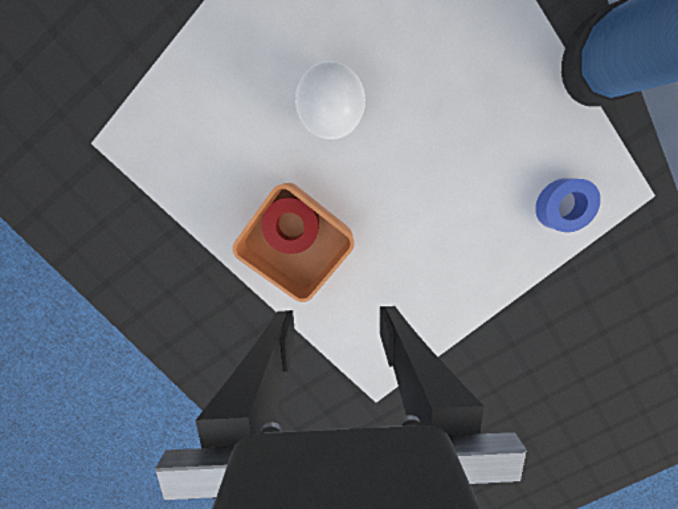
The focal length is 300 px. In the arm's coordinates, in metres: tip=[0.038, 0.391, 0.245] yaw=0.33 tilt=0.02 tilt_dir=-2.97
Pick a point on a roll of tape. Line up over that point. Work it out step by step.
Roll of tape: at (280, 236)
Spot straight below the gripper: (337, 232)
Offset right in the image ≈ -0.064 m
Offset up in the image ≈ 0.003 m
Image right, in the arm's axes = (cos(yaw), sin(yaw)) = (cos(0.33), sin(0.33)) = (0.946, 0.324)
Image up, in the arm's axes = (-sin(yaw), cos(yaw)) = (-0.324, 0.946)
Move = offset right · image right + offset up · image up = -0.064 · (0.946, 0.324) + 0.003 · (-0.324, 0.946) = (-0.062, -0.018) m
Target = tip + move = (0.038, 0.391) + (-0.062, -0.018) = (-0.024, 0.373) m
Length of the move = √((-0.062)² + (-0.018)²) = 0.065 m
Lined up before the move (within 0.02 m)? 0.065 ≥ 0.02, so no
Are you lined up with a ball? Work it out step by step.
Ball: at (330, 100)
Spot straight below the gripper: (337, 232)
Offset right in the image ≈ 0.000 m
Offset up in the image ≈ 0.131 m
Image right, in the arm's axes = (cos(yaw), sin(yaw)) = (cos(0.33), sin(0.33)) = (0.946, 0.324)
Image up, in the arm's axes = (-sin(yaw), cos(yaw)) = (-0.324, 0.946)
Move = offset right · image right + offset up · image up = 0.000 · (0.946, 0.324) + 0.131 · (-0.324, 0.946) = (-0.042, 0.124) m
Target = tip + move = (0.038, 0.391) + (-0.042, 0.124) = (-0.004, 0.515) m
Length of the move = √((-0.042)² + 0.124²) = 0.131 m
Lined up (within 0.02 m)? 0.131 ≥ 0.02, so no
